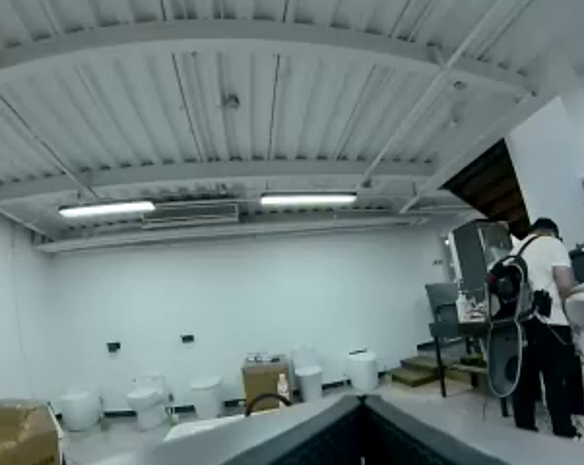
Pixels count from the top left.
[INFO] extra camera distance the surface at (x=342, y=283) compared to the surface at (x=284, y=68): 2.46 metres
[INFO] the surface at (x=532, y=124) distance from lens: 2.51 metres
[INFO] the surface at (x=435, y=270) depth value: 4.80 metres
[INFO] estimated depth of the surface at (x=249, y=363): 3.79 metres
